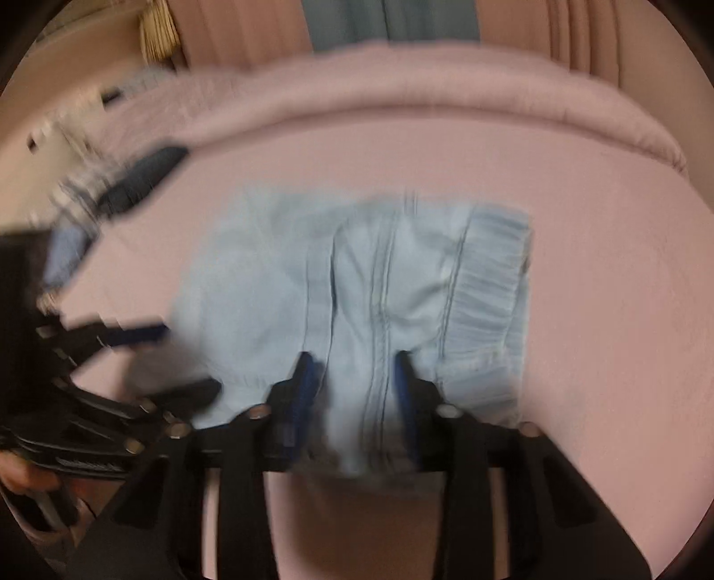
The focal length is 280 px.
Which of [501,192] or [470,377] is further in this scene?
[501,192]

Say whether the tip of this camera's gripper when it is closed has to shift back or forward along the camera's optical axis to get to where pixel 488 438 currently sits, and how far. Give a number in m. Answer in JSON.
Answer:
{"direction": "back", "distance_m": 0.060}

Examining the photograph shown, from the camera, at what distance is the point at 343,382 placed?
0.448 feet

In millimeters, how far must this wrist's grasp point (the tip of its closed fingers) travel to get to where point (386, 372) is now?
14

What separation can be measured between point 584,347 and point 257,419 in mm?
160

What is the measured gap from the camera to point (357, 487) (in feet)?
0.362

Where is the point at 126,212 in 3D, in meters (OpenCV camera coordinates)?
(-0.470, -0.165, 0.399)

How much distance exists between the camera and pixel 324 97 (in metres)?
0.384

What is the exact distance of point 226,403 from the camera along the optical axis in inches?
5.78

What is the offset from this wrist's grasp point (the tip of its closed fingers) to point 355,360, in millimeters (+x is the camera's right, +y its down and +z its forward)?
(-1, -1, 11)

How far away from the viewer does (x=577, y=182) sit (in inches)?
7.94

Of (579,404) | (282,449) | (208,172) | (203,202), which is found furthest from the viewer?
(208,172)

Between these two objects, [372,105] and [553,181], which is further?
[372,105]

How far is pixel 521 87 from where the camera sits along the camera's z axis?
0.274 meters

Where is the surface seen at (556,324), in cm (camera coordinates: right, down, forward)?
(11.2, 1.8, 12.3)

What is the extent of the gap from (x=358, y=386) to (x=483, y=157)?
0.269 m

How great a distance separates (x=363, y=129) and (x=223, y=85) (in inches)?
34.16

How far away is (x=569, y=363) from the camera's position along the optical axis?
0.353 ft

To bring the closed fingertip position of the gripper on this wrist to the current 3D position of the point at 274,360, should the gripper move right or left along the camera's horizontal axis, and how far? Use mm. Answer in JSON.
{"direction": "left", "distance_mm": 49}

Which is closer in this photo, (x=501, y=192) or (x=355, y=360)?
(x=355, y=360)

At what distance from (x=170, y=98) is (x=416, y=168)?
40.15 inches

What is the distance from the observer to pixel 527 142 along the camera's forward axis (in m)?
0.264

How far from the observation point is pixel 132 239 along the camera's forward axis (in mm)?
343

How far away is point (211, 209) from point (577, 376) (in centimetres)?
41.0

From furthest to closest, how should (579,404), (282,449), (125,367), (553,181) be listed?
(553,181)
(125,367)
(579,404)
(282,449)

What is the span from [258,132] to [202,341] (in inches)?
17.94

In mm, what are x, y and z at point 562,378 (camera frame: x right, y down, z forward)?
(104, 43, 105)
